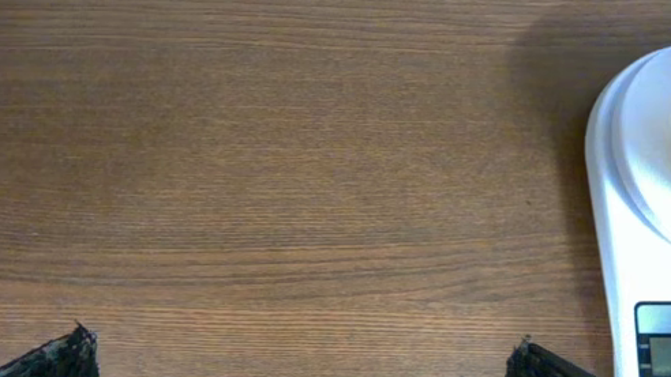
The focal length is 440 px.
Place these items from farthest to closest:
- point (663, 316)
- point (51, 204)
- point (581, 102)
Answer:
point (581, 102) > point (51, 204) > point (663, 316)

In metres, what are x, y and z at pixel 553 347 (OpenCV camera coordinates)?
(0.127, 0.094, 0.262)

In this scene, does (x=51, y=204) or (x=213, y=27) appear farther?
(x=213, y=27)

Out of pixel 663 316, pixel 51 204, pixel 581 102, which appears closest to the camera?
pixel 663 316

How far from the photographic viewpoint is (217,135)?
28.9 centimetres

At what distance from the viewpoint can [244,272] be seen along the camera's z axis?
0.868 feet

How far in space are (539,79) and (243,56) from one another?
203 mm

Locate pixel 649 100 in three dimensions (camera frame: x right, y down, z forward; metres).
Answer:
(0.182, -0.051, 0.268)

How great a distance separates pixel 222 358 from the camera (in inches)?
9.82

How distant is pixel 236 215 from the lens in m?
0.274

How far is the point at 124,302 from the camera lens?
25.5 cm

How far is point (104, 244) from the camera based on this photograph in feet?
0.868

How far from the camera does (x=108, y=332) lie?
0.250 meters

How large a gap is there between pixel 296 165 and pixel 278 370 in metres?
0.126

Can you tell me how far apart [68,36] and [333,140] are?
7.98 inches

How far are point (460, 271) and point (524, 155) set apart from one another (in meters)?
0.089

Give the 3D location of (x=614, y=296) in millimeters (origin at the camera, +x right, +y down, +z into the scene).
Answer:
(157, 61, 255)

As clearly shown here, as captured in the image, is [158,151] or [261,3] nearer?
[158,151]

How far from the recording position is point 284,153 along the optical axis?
0.945 ft

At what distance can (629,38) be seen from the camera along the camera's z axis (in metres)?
0.326

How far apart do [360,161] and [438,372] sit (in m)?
0.136

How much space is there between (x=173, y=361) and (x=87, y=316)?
0.059m

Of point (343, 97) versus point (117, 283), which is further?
point (343, 97)
